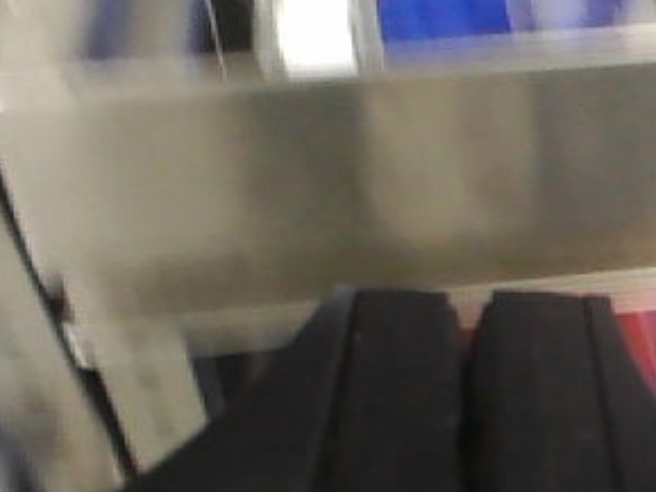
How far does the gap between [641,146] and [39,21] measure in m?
0.172

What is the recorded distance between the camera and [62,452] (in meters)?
0.602

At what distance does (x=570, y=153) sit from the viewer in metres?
0.313

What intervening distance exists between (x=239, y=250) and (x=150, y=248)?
2.4 centimetres

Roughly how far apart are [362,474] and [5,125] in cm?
22.2

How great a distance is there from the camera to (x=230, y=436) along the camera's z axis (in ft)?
0.301

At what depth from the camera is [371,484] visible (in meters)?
0.090

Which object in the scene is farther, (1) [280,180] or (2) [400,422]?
(1) [280,180]

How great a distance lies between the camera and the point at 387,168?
1.024 feet

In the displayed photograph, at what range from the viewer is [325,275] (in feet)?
1.112

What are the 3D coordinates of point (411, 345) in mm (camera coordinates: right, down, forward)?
(8, 9, 108)

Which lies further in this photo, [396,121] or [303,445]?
[396,121]

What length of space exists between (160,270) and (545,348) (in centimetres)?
23.5

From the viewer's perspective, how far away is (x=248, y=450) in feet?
0.294

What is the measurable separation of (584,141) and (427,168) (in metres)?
0.045

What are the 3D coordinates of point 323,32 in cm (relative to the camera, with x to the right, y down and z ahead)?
(-0.2, -6.1, 32.0)

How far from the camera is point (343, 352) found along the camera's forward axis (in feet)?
0.347

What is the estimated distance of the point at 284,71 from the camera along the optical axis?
0.947ft

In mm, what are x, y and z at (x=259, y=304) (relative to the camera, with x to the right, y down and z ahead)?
(-20, 17, 344)
